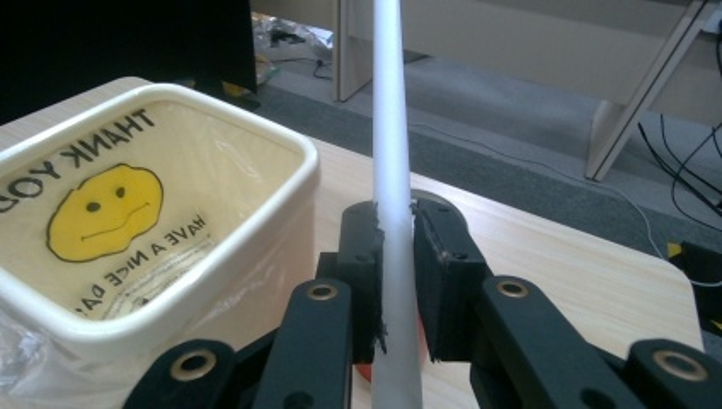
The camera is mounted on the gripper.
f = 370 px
The long white plastic straw at (394, 171) appears at a camera distance of 11.7 centimetres.
Straight-line distance, the long white plastic straw at (394, 171) to pixel (118, 45): 147.0 centimetres.
From the lens, pixel (440, 38) is about 148.3 centimetres away.
In camera coordinates, pixel (651, 372) has a depth of 5.3 centimetres.
